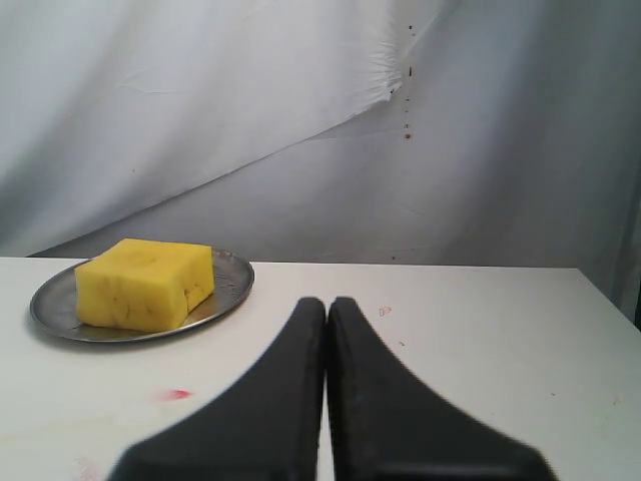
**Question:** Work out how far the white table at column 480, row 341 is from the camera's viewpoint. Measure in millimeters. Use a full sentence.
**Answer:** The camera sees the white table at column 480, row 341 at a depth of 535mm.

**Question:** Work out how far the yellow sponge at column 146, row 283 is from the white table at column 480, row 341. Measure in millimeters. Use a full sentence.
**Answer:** Going straight from the yellow sponge at column 146, row 283 to the white table at column 480, row 341 covers 365mm.

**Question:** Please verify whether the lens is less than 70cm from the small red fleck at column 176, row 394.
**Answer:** Yes

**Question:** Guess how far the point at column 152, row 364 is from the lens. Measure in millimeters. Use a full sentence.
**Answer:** The point at column 152, row 364 has a depth from the camera of 498mm.

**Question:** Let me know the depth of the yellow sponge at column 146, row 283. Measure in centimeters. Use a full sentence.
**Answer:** Seen from the camera, the yellow sponge at column 146, row 283 lies at a depth of 53.5cm.

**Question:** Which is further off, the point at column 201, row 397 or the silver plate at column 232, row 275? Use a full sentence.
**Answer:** Comparing how far the point at column 201, row 397 and the silver plate at column 232, row 275 are from the camera, the farther is the silver plate at column 232, row 275.

